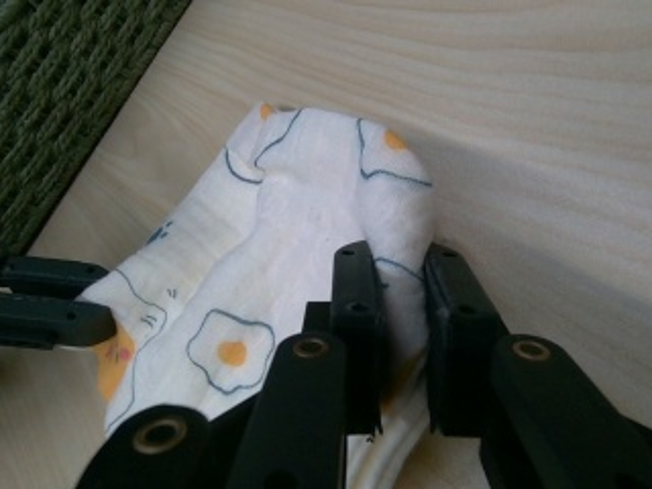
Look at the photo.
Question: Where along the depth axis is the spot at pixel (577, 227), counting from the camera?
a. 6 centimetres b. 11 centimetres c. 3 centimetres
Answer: b

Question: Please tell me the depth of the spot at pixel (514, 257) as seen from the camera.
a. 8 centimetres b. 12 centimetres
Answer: b

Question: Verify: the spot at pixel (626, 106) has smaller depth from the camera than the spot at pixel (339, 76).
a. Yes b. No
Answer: a

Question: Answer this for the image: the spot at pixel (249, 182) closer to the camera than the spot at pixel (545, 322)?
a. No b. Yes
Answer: a

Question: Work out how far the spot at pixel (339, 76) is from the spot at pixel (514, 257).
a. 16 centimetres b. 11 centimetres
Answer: b

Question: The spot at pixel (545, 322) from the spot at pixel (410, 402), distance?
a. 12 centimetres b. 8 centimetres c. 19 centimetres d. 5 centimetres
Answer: d

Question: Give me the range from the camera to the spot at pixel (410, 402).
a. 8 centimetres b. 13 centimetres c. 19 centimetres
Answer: a

